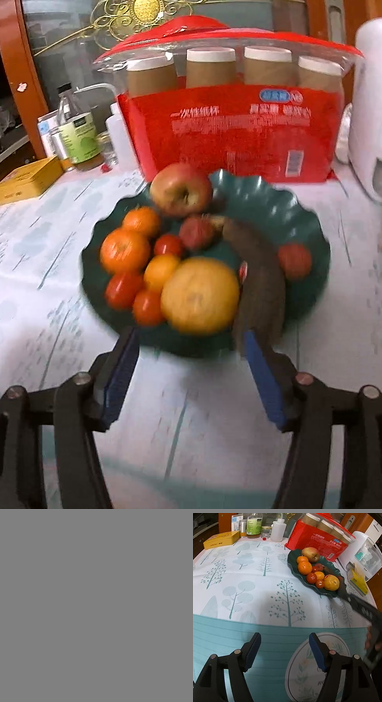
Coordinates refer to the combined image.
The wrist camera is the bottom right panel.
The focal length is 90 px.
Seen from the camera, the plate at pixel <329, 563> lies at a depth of 34 cm.
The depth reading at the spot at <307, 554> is 27 cm.
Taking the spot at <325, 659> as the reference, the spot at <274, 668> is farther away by 8 cm.
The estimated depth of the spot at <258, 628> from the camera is 17 cm.
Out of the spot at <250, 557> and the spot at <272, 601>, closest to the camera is the spot at <272, 601>.
